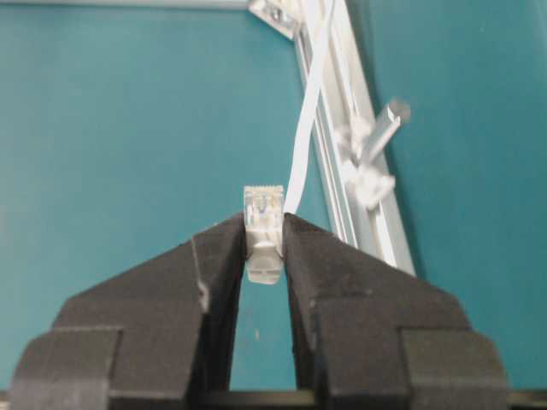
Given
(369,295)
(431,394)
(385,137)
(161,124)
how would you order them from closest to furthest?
(431,394) < (369,295) < (385,137) < (161,124)

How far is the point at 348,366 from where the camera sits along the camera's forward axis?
0.069m

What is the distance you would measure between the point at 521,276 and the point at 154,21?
10.99 inches

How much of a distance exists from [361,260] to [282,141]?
0.794ft

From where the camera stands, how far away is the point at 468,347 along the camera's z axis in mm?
72

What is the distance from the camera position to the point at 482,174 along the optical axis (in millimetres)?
362

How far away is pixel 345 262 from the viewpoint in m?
0.102

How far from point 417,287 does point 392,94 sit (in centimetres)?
30.6

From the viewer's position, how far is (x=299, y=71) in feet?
1.193

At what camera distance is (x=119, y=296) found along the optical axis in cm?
8.3

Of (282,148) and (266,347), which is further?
(282,148)

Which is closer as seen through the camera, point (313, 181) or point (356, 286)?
point (356, 286)

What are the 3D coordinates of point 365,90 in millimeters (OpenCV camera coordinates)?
(57, -73, 331)

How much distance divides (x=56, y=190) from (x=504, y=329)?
0.262 metres

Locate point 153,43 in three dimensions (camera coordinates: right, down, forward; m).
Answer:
(-0.073, -0.107, 0.350)

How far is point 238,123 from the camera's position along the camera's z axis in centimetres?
33.8

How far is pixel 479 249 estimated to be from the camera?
337mm

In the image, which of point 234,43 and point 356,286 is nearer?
point 356,286

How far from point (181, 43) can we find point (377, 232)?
0.174 m

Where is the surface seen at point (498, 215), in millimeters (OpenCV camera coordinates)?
(145, 2, 351)

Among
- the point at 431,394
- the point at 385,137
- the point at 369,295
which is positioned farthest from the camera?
the point at 385,137

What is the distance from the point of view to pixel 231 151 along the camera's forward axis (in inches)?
12.95

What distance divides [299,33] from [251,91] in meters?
0.051
